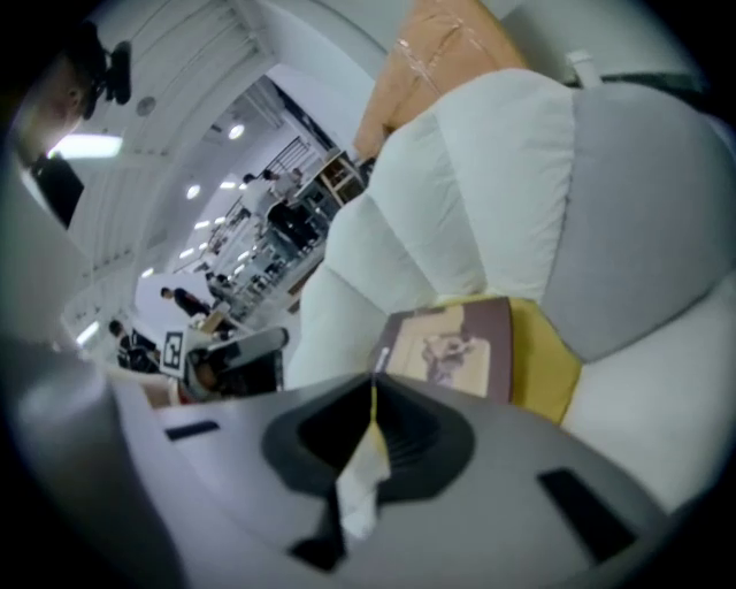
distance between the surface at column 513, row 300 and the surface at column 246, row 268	151.9 inches
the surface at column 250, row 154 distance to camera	164.0 inches
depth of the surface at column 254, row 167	178.9 inches
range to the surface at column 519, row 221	7.6 inches
